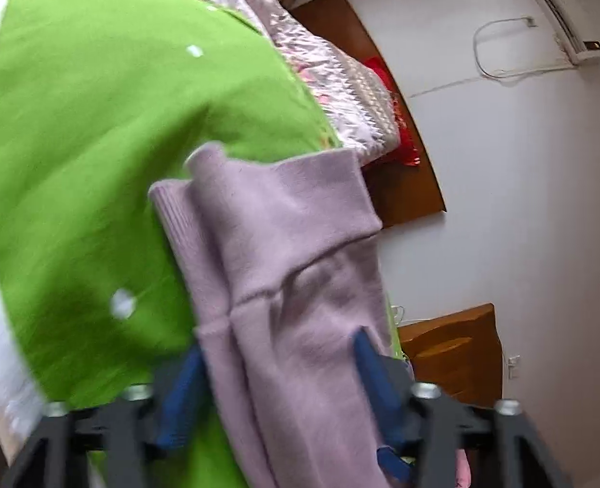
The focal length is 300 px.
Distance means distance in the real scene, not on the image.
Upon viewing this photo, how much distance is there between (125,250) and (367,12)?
1926 mm

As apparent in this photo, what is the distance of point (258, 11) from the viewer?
0.764 meters

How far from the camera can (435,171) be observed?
1.466 metres

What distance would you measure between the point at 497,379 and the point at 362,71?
193.0 cm

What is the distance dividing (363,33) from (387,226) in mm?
1132

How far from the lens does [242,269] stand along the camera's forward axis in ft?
0.373

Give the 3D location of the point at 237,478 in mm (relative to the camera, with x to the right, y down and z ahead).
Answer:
(-26, 101, 97)

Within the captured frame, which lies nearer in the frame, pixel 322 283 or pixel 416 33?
pixel 322 283

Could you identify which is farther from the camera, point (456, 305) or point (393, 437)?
point (456, 305)

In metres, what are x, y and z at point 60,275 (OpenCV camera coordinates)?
(-0.076, 0.009, 0.072)

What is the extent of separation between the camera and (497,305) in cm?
147.1

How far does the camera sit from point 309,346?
0.150 m

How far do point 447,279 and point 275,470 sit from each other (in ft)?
5.572

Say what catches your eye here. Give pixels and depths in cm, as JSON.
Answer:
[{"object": "green blanket", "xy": [92, 160], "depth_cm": 9.0}, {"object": "pants", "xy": [285, 232], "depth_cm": 14.4}, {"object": "wooden nightstand", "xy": [453, 348], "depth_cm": 146.2}]

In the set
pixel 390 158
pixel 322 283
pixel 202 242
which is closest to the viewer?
pixel 202 242

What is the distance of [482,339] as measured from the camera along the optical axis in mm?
1439

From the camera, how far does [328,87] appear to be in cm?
105.6

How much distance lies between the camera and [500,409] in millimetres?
63
